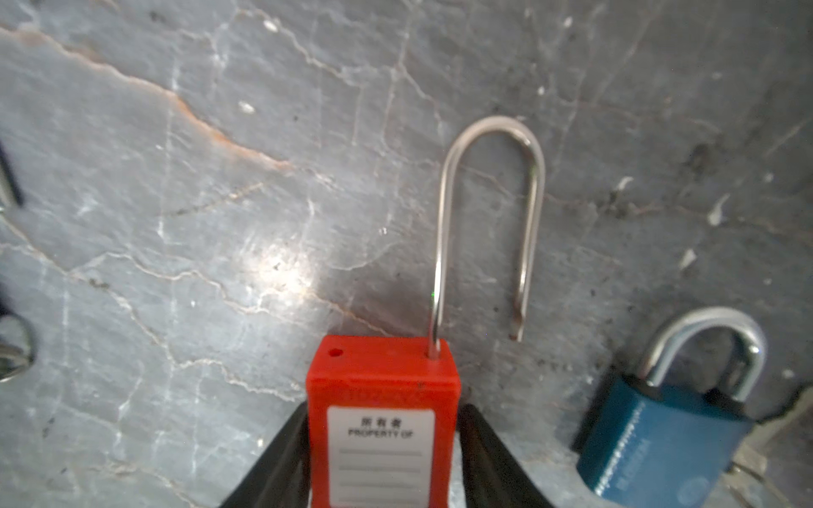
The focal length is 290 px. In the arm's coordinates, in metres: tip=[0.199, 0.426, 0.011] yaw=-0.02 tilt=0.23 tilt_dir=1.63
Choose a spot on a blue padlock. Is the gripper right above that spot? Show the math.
Blue padlock: at (665, 438)
Spot straight below the gripper: (385, 416)
Error right in the picture ~ 0.080 m
Error up in the picture ~ 0.005 m (as if seen from straight overhead; perspective puts the point's pixel below the landing spot)
Picture right, in the arm's axes = (cos(yaw), sin(yaw)) = (cos(-0.02), sin(-0.02)) = (1.000, -0.020)
Picture up, in the arm's axes = (-sin(yaw), cos(yaw)) = (0.020, 1.000)
Move = error right * picture right + error up * picture up = 0.080 * (1.000, -0.020) + 0.005 * (0.020, 1.000) = (0.080, 0.003) m
Target = tip + move = (0.199, 0.426) + (0.080, 0.003) = (0.279, 0.429) m
Length of the move = sqrt(0.080**2 + 0.003**2) = 0.080 m
Lined up (within 0.02 m)? 0.080 >= 0.02, so no
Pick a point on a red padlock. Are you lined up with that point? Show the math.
Red padlock: at (382, 385)
Spot straight below the gripper: (385, 416)
Error right in the picture ~ 0.001 m
Error up in the picture ~ 0.024 m
Picture right, in the arm's axes = (cos(yaw), sin(yaw)) = (cos(-0.02), sin(-0.02)) = (1.000, -0.020)
Picture up, in the arm's axes = (-sin(yaw), cos(yaw)) = (0.020, 1.000)
Move = error right * picture right + error up * picture up = 0.001 * (1.000, -0.020) + 0.024 * (0.020, 1.000) = (0.001, 0.024) m
Target = tip + move = (0.199, 0.426) + (0.001, 0.024) = (0.200, 0.450) m
Length of the move = sqrt(0.001**2 + 0.024**2) = 0.024 m
Lined up (within 0.02 m)? 0.024 >= 0.02, so no
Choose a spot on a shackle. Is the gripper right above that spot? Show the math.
Shackle: at (492, 124)
Spot straight below the gripper: (385, 416)
Error right in the picture ~ 0.029 m
Error up in the picture ~ 0.084 m
Picture right, in the arm's axes = (cos(yaw), sin(yaw)) = (cos(-0.02), sin(-0.02)) = (1.000, -0.020)
Picture up, in the arm's axes = (-sin(yaw), cos(yaw)) = (0.020, 1.000)
Move = error right * picture right + error up * picture up = 0.029 * (1.000, -0.020) + 0.084 * (0.020, 1.000) = (0.031, 0.083) m
Target = tip + move = (0.199, 0.426) + (0.031, 0.083) = (0.230, 0.509) m
Length of the move = sqrt(0.031**2 + 0.083**2) = 0.089 m
Lined up (within 0.02 m)? 0.089 >= 0.02, so no
